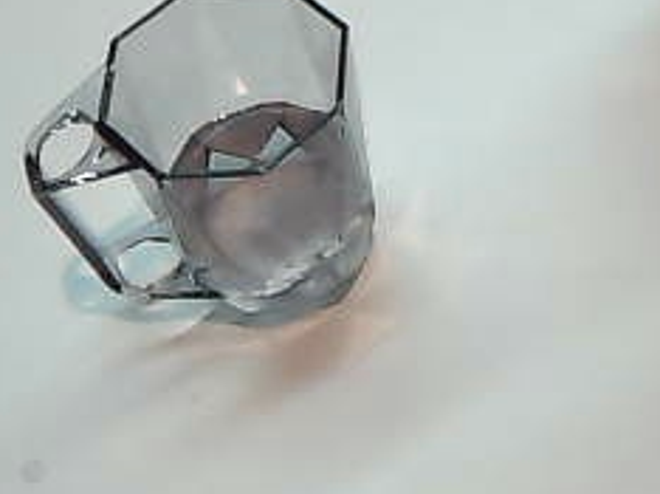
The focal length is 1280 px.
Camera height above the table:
40 cm
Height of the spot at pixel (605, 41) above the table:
0 cm
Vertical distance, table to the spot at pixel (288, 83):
6 cm
